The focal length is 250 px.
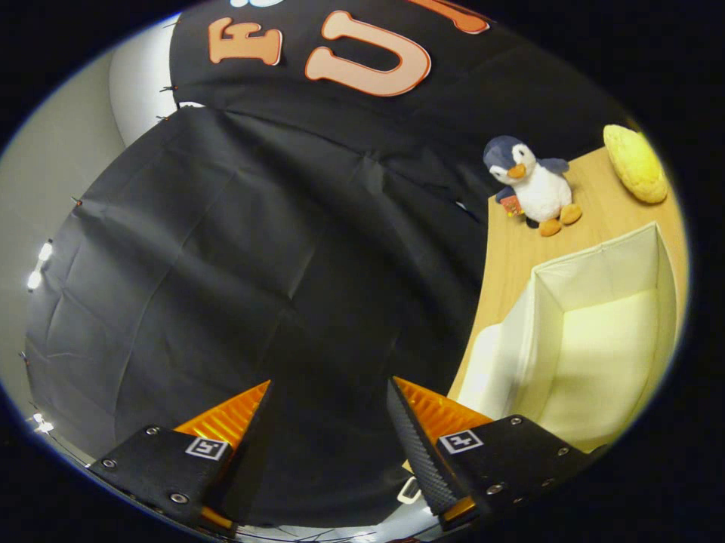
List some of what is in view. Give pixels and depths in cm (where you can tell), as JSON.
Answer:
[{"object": "yellow bread-like cushion", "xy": [634, 164]}, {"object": "wooden table", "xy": [512, 249], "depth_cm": 48.3}, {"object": "cream storage box", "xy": [595, 347]}, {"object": "plush penguin", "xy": [531, 185], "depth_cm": 34.4}]

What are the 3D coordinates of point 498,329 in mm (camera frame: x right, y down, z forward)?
(268, 125, 421)

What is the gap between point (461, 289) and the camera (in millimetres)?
851

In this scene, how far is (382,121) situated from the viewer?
0.641 meters

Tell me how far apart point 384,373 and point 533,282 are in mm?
569

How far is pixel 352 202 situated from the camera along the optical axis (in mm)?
786

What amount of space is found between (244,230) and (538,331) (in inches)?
27.92

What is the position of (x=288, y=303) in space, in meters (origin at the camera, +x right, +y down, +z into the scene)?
(-0.194, 0.098, 0.633)

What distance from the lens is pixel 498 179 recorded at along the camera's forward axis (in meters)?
0.377

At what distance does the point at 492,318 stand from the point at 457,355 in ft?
1.316

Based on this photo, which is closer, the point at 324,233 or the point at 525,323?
the point at 525,323

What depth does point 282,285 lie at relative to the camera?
0.639m

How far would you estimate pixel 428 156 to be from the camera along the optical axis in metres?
0.730

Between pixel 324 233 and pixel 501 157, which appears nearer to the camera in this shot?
pixel 501 157

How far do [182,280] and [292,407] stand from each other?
50.0 cm

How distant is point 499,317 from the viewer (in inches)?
17.75

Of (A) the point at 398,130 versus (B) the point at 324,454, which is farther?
(A) the point at 398,130

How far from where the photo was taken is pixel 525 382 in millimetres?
181
